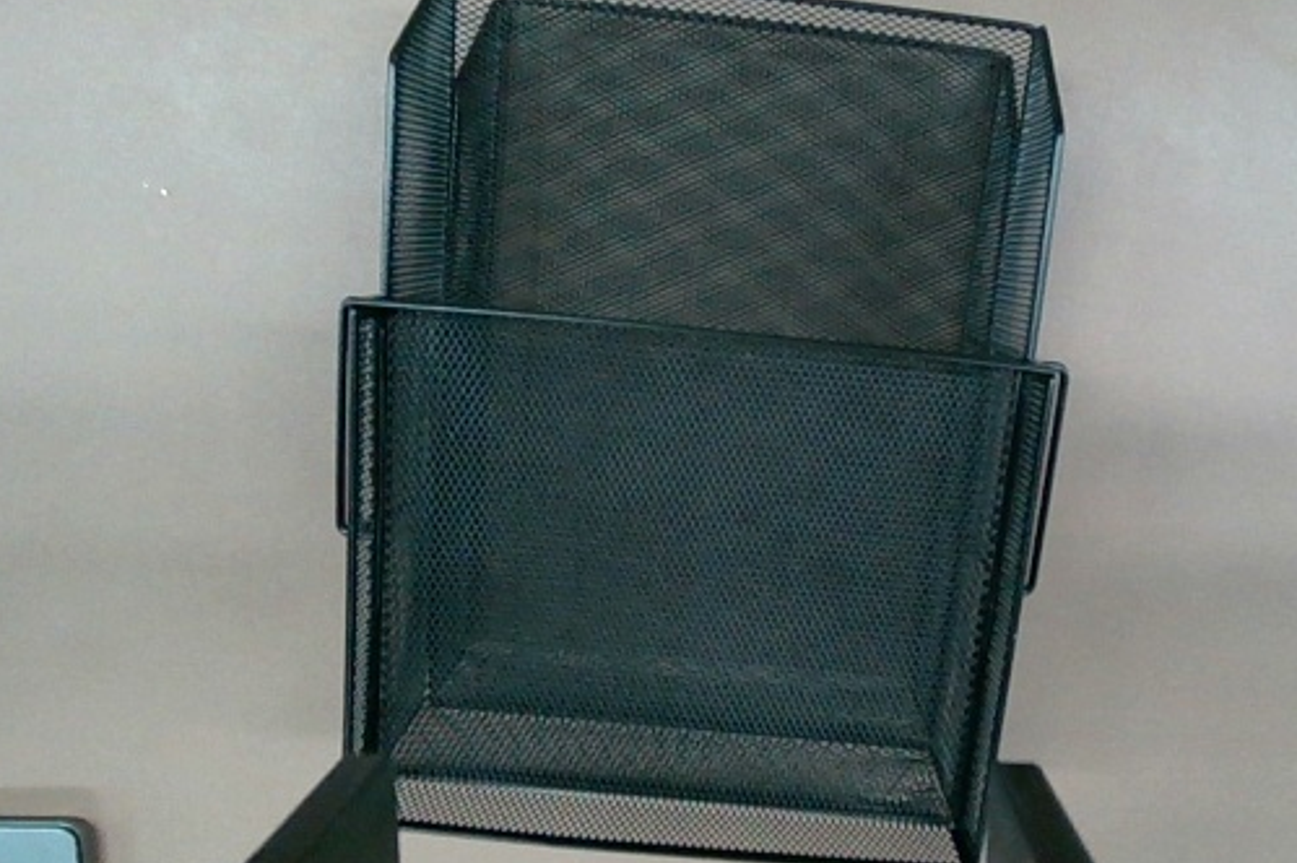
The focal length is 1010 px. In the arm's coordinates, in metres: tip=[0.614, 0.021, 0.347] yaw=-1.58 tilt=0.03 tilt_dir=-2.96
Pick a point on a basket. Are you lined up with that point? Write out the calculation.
Basket: at (690, 583)
Spot straight below the gripper: (736, 437)
Error right in the picture: about -0.024 m
Error up in the picture: about -0.073 m
Picture right, in the arm's axes = (cos(yaw), sin(yaw)) = (cos(-1.58), sin(-1.58)) = (-0.009, -1.000)
Picture up, in the arm's axes = (-sin(yaw), cos(yaw)) = (1.000, -0.009)
Move = error right * picture right + error up * picture up = -0.024 * (-0.009, -1.000) + (-0.073) * (1.000, -0.009) = (-0.073, 0.025) m
Target = tip + move = (0.614, 0.021) + (-0.073, 0.025) = (0.541, 0.046) m
Distance to move = sqrt((-0.073)^2 + 0.025^2) = 0.077 m
Lined up (within 0.02 m)? 0.077 >= 0.02, so no
